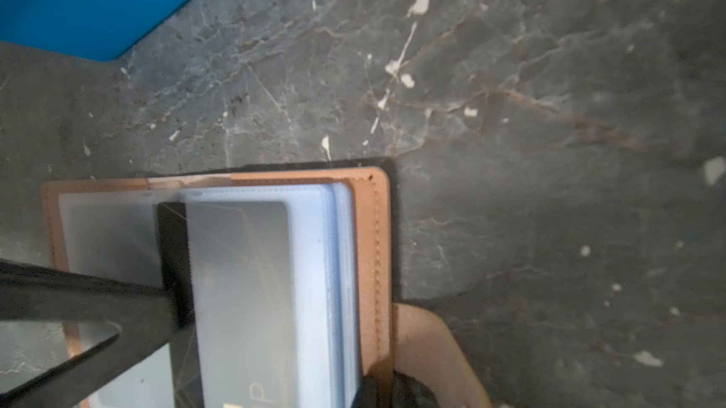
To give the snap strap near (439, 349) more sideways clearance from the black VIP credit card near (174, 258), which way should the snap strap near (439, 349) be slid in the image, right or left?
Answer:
Right
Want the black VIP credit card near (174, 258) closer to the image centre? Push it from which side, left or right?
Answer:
Left
